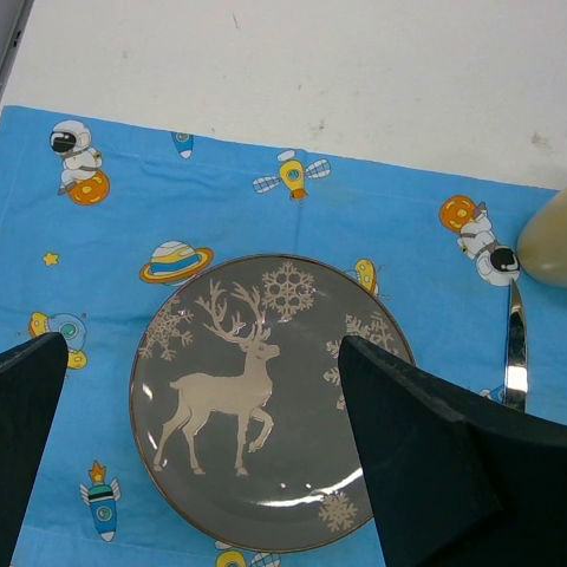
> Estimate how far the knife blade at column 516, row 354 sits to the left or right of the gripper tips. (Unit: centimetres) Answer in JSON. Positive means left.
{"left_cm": -23.9}
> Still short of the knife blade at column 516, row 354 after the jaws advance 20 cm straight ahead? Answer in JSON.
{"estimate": false}
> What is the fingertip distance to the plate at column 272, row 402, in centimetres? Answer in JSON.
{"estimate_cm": 21.4}
